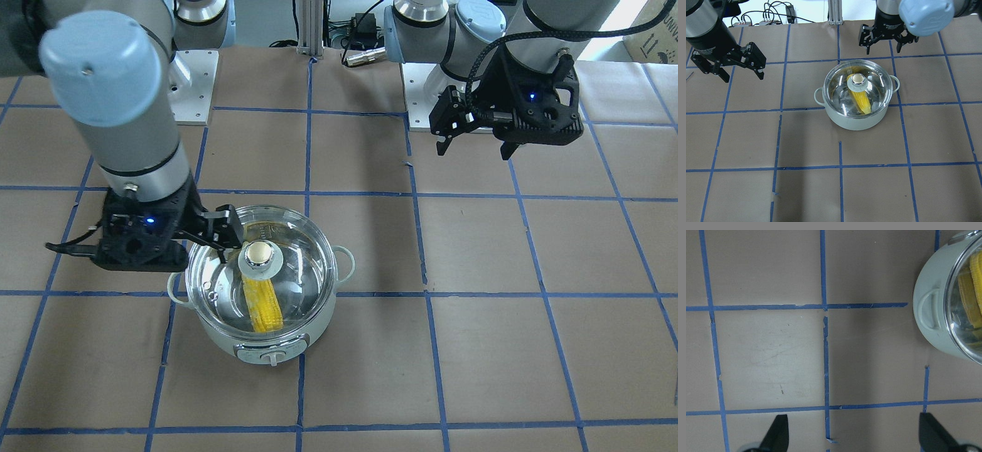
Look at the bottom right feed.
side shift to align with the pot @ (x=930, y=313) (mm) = right by 158
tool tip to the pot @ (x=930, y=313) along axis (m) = 0.230
